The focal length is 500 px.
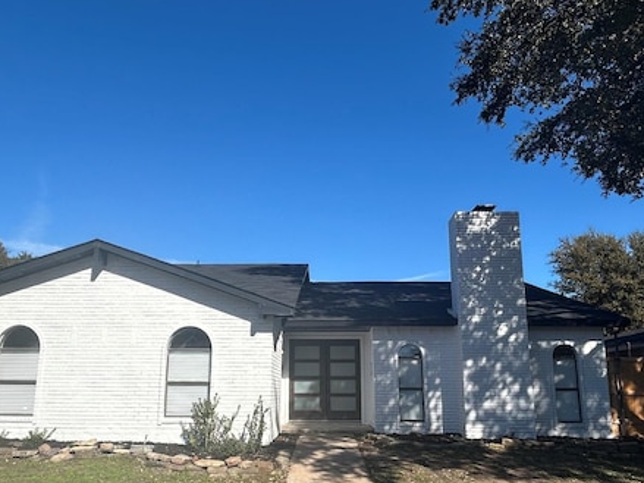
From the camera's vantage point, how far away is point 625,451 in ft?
36.0

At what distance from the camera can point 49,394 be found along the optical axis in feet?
36.9

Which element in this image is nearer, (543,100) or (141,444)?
(141,444)

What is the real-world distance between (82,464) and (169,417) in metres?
2.40

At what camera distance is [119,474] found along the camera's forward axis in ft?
27.2

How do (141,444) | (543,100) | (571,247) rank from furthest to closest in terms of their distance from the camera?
(571,247)
(543,100)
(141,444)

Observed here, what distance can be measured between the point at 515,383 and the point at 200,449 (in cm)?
795

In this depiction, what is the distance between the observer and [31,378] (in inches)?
452

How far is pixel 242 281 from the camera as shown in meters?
14.8

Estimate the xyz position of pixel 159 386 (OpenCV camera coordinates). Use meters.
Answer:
(-3.77, 3.38, 11.25)

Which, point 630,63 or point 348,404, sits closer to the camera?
point 630,63

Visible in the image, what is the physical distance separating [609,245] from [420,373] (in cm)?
2576

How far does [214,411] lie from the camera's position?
1091 cm

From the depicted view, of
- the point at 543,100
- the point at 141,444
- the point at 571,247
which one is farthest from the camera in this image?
the point at 571,247

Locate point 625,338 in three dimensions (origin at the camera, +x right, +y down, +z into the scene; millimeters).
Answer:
(12773, 4133, 20803)

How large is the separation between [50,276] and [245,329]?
4978 millimetres

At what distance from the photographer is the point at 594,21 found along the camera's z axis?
1013 cm

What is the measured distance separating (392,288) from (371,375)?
4.26 m

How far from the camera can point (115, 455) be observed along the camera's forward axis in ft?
32.0

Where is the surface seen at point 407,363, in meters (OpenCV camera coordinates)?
(2.26, 3.28, 13.09)

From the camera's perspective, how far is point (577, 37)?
1029 centimetres

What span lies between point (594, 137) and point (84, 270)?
12758mm

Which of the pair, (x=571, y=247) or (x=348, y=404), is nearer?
(x=348, y=404)
